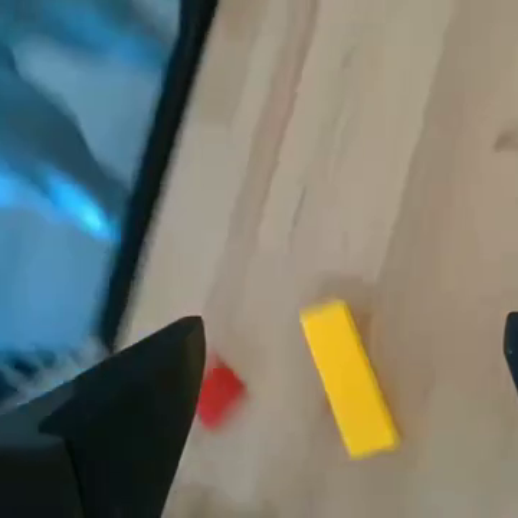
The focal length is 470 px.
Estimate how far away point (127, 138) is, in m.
0.395
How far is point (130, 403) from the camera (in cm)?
7.1
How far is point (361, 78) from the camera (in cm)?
31.5
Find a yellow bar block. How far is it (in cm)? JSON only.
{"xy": [347, 377], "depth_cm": 27.2}
